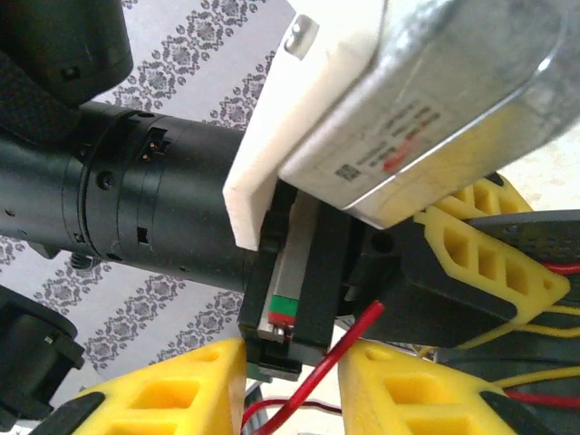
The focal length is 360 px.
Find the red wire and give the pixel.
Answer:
(333, 352)

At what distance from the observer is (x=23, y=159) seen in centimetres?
11.1

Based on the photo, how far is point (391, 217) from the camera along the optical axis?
0.206ft

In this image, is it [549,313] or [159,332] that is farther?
[159,332]

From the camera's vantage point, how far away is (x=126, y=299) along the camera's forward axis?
717 millimetres

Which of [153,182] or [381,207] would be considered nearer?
[381,207]

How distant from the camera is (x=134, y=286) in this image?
2.342 feet

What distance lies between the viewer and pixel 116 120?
116 mm

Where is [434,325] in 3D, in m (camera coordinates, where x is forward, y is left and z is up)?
(0.108, -0.044, -0.032)

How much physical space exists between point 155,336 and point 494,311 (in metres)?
0.778

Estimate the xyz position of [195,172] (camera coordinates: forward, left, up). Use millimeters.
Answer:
(106, 28, 15)

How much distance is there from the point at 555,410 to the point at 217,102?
648 millimetres

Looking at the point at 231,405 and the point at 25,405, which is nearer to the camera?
the point at 231,405

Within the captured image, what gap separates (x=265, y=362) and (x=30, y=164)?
0.311ft

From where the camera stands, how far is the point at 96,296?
2.295 ft

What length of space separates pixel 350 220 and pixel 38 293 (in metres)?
0.768

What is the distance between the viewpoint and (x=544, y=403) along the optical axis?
115mm

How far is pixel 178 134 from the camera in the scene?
4.49 inches
